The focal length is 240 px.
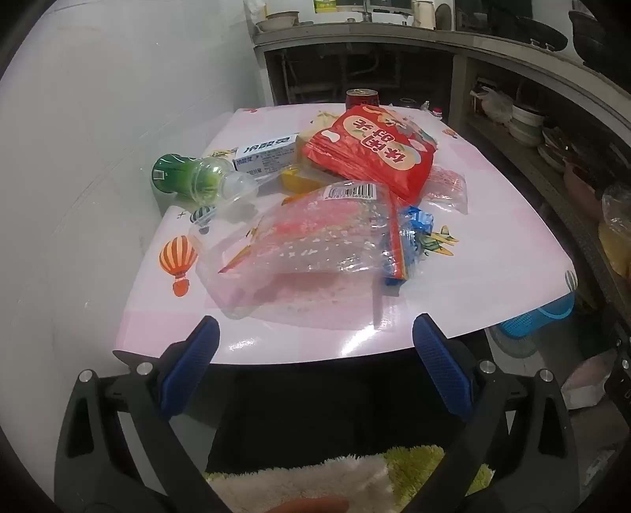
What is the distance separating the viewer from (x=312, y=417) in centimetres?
16.7

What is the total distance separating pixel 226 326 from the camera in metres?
0.20

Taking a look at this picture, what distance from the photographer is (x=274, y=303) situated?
0.708 ft

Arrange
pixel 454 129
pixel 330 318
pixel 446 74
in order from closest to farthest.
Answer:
pixel 330 318 < pixel 454 129 < pixel 446 74

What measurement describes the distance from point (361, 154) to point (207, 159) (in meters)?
0.20

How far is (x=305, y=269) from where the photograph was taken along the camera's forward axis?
17.0 centimetres

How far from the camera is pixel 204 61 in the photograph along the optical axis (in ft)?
1.52

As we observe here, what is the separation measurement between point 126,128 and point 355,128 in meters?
0.35

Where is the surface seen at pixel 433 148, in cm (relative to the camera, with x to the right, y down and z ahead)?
(17.0, -15.0, 30.4)

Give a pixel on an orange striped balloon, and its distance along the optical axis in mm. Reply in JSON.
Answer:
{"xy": [178, 259], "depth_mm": 264}

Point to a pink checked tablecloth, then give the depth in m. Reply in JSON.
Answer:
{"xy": [492, 252], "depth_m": 0.221}

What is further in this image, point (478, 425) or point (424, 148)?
point (424, 148)

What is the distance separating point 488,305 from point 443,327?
0.183 ft

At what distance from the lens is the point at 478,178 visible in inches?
12.48

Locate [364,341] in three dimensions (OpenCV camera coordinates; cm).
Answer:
(3.8, 7.3, 18.3)

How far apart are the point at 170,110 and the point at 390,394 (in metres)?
0.59

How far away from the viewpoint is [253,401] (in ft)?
0.58

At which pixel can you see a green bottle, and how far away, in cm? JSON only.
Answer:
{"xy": [185, 177], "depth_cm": 29.6}

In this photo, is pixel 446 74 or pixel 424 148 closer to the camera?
pixel 424 148

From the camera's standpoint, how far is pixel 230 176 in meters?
0.27

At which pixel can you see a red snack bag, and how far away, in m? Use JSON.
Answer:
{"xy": [375, 157], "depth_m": 0.256}
